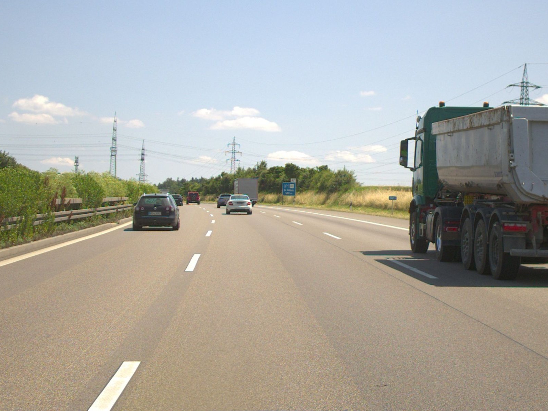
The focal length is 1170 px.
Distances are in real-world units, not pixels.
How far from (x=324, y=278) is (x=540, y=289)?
3765 millimetres

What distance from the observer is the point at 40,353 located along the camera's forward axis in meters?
10.8

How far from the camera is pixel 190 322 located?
13509mm

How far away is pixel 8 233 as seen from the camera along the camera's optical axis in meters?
27.7

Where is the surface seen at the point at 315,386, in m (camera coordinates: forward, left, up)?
(9.10, -0.32, -1.39)

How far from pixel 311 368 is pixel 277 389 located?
3.53 ft

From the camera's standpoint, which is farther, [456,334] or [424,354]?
[456,334]

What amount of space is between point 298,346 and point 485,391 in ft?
9.29

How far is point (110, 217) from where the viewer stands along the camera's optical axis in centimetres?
4950

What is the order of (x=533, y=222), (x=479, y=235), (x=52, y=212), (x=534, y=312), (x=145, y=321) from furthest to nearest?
(x=52, y=212) > (x=479, y=235) > (x=533, y=222) > (x=534, y=312) > (x=145, y=321)

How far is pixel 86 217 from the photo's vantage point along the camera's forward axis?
4580cm

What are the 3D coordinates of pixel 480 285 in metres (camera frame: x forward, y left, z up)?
(19.27, -3.38, -1.30)

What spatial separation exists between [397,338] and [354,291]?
18.2 feet

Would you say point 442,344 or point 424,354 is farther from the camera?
point 442,344

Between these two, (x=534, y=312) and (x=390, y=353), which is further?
(x=534, y=312)

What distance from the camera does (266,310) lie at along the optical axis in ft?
48.6

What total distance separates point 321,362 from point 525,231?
9.61m

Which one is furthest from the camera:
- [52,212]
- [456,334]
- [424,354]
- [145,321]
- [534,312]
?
[52,212]

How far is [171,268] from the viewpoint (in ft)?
73.4

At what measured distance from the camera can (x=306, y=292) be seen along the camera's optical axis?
17.4 m

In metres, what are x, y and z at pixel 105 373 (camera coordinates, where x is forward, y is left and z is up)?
(9.74, 1.40, -1.38)

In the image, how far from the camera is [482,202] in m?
24.6

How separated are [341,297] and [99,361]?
22.7 ft
